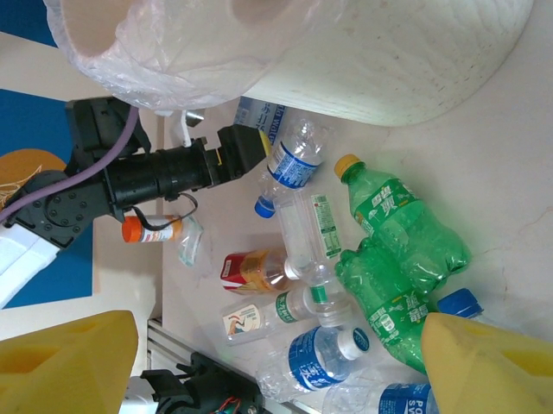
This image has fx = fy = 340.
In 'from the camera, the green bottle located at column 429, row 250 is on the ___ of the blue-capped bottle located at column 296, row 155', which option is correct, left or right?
Right
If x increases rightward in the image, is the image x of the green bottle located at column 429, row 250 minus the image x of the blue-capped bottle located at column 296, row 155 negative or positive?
Positive
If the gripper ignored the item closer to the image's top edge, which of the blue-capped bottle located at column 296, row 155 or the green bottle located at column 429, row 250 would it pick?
The green bottle
